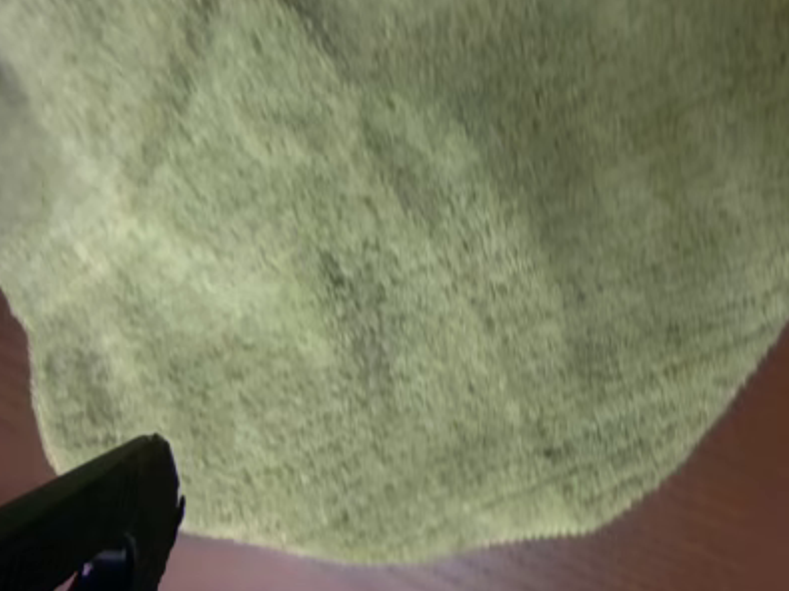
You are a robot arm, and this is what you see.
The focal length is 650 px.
Question: the move, not forward, that aims the claw at the cloth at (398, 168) (inches)? Use a full sentence.
Answer: Lining the jaws up with the cloth requires a translation of 0.8 inches left and 1.0 inches up.

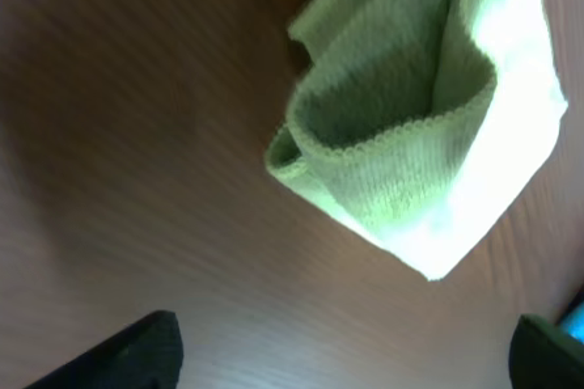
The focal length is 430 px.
Question: the move, not forward, that aims the claw at the cloth at (411, 144) (inches)? Use a full sentence.
Answer: Lining the jaws up with the cloth at (411, 144) requires a translation of 0.8 inches right and 1.2 inches up.

